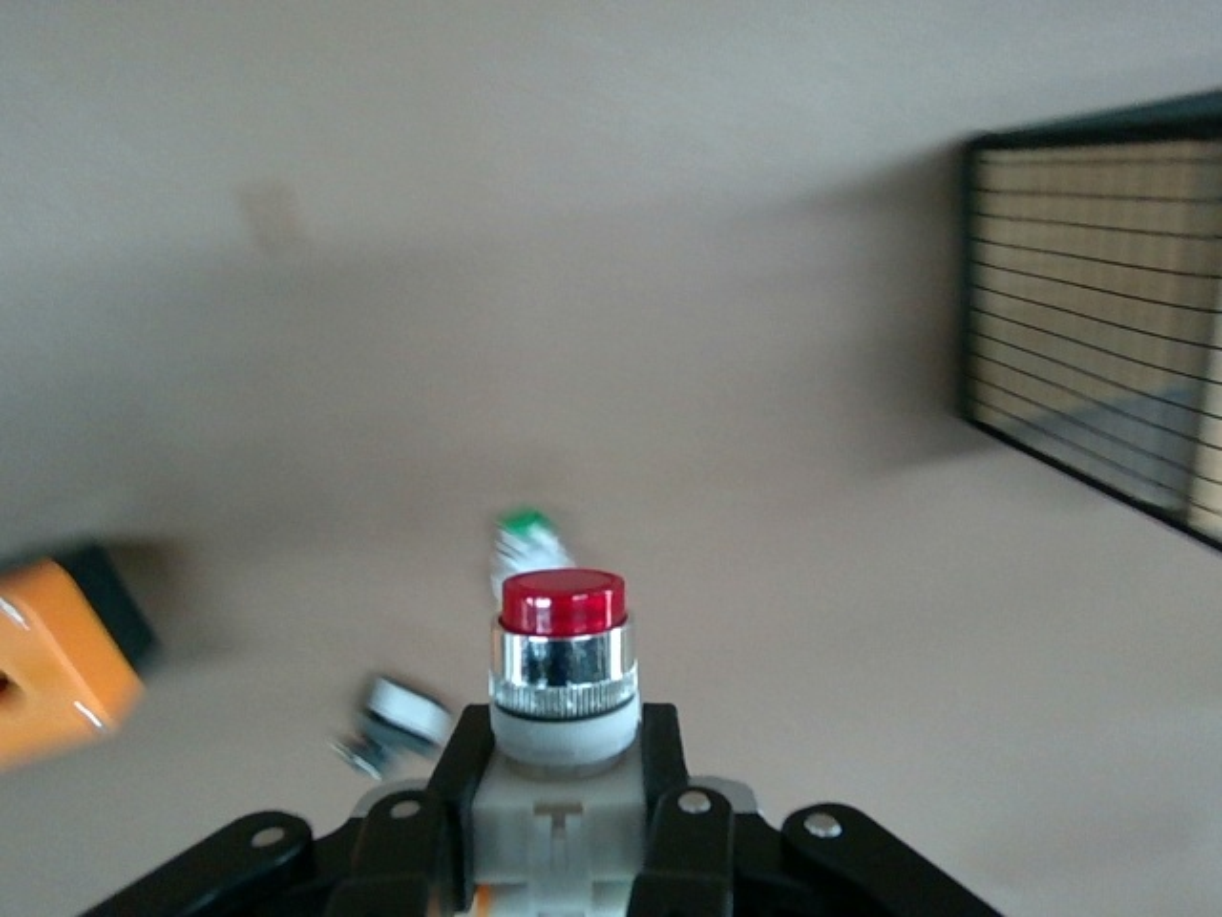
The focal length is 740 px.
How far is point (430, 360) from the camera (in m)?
0.379
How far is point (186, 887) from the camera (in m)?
0.097
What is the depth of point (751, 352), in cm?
40.5
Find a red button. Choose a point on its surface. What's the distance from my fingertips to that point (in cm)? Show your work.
Where the fingertips would meet: pixel (570, 746), depth ≈ 16.4 cm
Red button: pixel (548, 602), depth ≈ 12.3 cm
Ahead = object depth − fingertip depth = 12.3 − 16.4 = -4.1 cm
Right of the fingertips ≈ -0.1 cm
Down from the fingertips ≈ -4.0 cm
Distance = √(ahead² + right² + down²) = √((-4.1)² + (-0.1)² + (-4.0)²) = 5.7 cm
